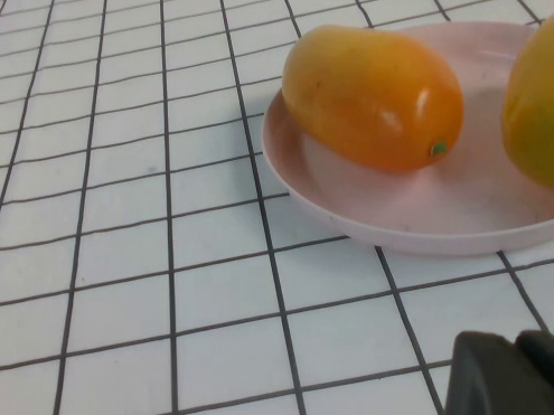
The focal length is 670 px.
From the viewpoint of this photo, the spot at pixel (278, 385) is 25.3 cm away.
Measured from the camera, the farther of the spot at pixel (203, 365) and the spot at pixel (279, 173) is the spot at pixel (279, 173).
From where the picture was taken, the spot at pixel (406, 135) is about 29.4 cm away.
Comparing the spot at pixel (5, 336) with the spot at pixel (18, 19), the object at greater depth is the spot at pixel (18, 19).
